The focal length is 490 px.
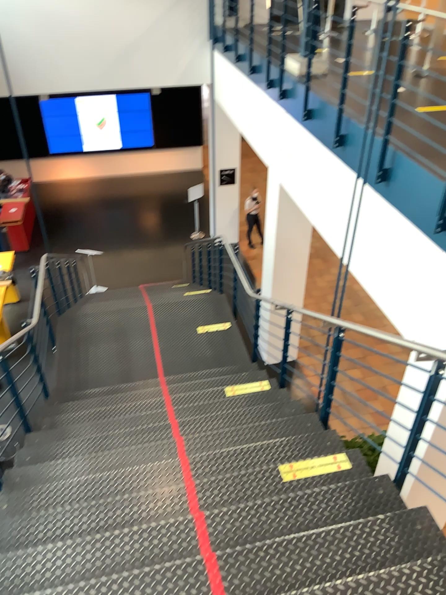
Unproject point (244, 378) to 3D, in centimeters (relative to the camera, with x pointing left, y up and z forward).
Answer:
(-21, -85, 477)

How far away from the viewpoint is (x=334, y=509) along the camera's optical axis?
2375 mm

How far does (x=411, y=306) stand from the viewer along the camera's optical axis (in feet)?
12.9

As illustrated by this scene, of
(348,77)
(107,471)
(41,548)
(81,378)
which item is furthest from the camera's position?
(81,378)

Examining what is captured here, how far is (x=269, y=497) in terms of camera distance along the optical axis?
2527 mm

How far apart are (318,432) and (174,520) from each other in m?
1.26

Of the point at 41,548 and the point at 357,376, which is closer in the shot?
the point at 41,548

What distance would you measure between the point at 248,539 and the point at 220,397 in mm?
2065

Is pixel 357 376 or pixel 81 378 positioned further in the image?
pixel 81 378

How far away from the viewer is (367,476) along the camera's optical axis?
2633 mm

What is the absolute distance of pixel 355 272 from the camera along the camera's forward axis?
480 centimetres

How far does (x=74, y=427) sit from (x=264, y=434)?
154cm

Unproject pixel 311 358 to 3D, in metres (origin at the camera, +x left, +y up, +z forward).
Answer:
(-0.74, -0.55, 4.07)

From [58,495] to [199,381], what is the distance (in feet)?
7.17

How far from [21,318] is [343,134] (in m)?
3.31

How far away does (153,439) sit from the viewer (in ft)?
11.5

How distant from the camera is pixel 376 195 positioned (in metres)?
4.17

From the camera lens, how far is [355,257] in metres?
4.80

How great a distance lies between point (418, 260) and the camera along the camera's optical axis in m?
3.81

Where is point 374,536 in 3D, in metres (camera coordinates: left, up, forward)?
(-0.66, -1.06, 2.13)

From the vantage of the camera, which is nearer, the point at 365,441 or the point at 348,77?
the point at 365,441

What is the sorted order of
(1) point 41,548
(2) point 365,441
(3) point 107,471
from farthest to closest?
(3) point 107,471
(2) point 365,441
(1) point 41,548

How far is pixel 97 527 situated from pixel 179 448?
0.55 meters
